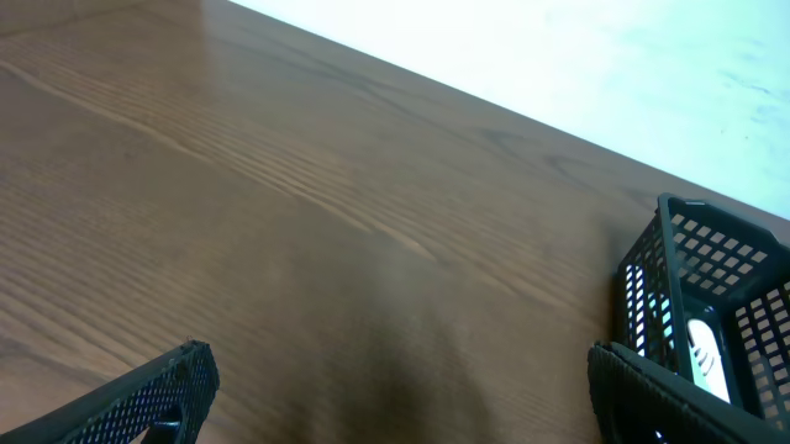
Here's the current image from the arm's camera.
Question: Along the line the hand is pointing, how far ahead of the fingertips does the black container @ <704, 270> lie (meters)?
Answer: roughly 0.239 m

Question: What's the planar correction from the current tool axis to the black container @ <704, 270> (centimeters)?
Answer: right by 28.2 cm, then down by 12.9 cm

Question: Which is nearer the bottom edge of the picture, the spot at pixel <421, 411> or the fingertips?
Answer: the spot at pixel <421, 411>

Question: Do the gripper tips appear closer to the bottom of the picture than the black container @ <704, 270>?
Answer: yes

